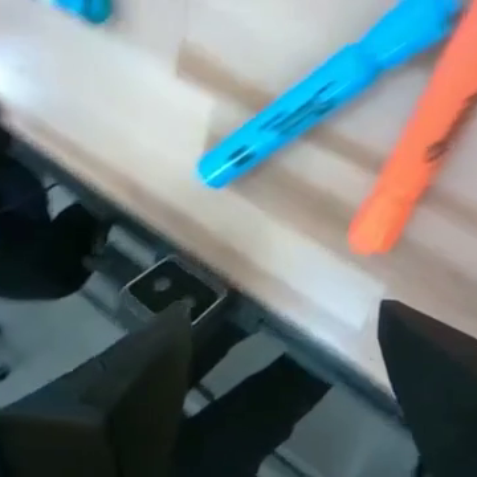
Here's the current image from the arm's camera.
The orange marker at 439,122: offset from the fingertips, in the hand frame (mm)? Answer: right: 53 mm, up: 43 mm, forward: 49 mm
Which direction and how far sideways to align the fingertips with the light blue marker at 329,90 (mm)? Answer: right: 20 mm
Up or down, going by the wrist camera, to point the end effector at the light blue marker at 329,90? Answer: up
